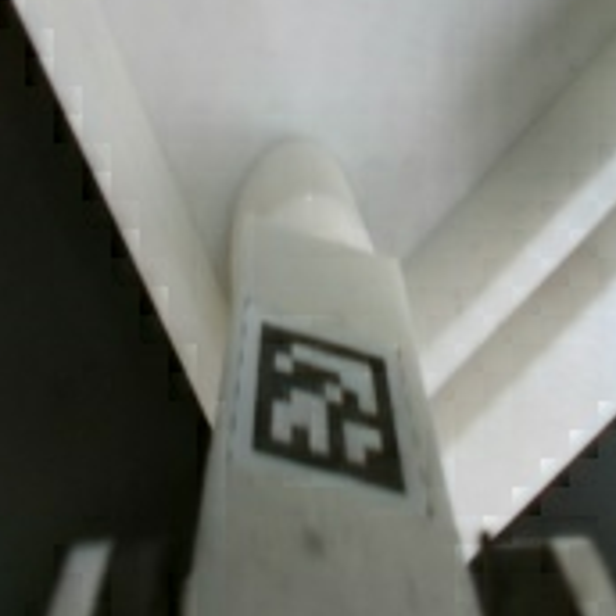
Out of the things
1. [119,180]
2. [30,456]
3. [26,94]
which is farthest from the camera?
[30,456]

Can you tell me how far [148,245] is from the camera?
113 mm

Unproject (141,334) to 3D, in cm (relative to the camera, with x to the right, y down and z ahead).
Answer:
(-4.4, 0.4, 14.8)

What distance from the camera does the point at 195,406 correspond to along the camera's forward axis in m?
0.156

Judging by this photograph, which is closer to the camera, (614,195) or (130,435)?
(614,195)

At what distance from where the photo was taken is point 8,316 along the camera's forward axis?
0.462 feet

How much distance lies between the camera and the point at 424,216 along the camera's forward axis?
0.503 ft

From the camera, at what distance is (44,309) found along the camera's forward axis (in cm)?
14.2

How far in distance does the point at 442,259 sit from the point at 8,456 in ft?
0.388

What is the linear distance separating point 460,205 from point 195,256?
7.1cm

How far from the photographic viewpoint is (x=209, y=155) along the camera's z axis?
139mm

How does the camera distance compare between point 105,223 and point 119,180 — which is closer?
point 119,180

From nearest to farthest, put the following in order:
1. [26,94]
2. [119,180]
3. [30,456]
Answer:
1. [119,180]
2. [26,94]
3. [30,456]

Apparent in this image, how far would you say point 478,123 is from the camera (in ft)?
0.492

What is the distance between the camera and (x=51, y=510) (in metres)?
0.155

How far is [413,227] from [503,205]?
0.075ft

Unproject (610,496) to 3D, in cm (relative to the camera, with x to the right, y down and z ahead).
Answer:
(9.8, 3.4, 18.8)

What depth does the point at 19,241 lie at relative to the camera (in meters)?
0.137

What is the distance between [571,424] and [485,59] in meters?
0.056

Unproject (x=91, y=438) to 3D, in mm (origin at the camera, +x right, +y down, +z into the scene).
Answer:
(-59, 20, 152)

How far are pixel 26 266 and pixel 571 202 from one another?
130mm

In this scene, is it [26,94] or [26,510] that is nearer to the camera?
[26,94]

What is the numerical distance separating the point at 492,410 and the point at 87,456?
0.106 meters
